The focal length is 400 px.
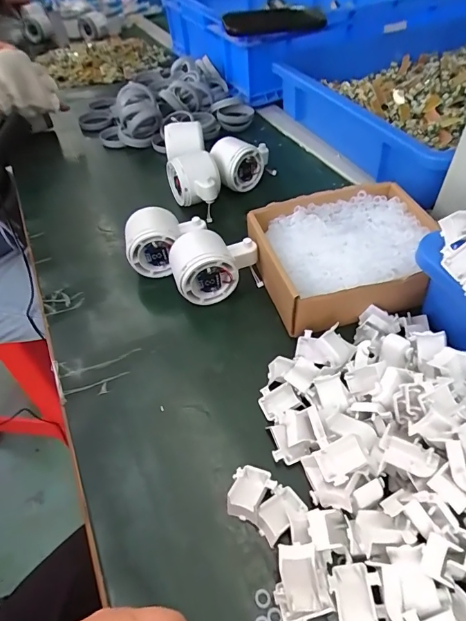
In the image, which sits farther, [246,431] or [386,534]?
[246,431]

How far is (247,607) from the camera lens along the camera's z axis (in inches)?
9.11

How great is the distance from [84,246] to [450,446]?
403 millimetres

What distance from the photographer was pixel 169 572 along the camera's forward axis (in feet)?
0.792

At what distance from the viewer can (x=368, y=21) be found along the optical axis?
0.697m

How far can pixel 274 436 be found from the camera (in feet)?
0.966

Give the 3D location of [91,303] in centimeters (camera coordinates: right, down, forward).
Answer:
(-14.2, -0.7, 40.1)

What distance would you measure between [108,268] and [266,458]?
10.27 inches

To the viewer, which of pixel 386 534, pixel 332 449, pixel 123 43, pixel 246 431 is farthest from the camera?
pixel 123 43

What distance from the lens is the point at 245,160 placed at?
1.639ft

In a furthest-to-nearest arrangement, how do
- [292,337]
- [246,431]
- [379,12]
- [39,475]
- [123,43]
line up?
[39,475] > [123,43] > [379,12] > [292,337] > [246,431]

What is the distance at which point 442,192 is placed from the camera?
1.317ft

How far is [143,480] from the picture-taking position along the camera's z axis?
0.930 ft

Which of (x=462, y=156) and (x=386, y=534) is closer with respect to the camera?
(x=386, y=534)

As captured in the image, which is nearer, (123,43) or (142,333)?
(142,333)

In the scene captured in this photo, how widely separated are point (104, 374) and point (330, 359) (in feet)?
0.619

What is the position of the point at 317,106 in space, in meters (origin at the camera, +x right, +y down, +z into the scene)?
(0.125, -0.305, 0.596)

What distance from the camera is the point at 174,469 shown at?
289mm

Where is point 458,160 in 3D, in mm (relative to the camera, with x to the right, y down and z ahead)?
(213, -142, 378)

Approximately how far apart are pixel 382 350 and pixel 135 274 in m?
0.253

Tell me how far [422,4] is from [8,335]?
0.944m

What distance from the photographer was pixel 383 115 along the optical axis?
1.916 ft

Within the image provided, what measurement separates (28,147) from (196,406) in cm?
49.9
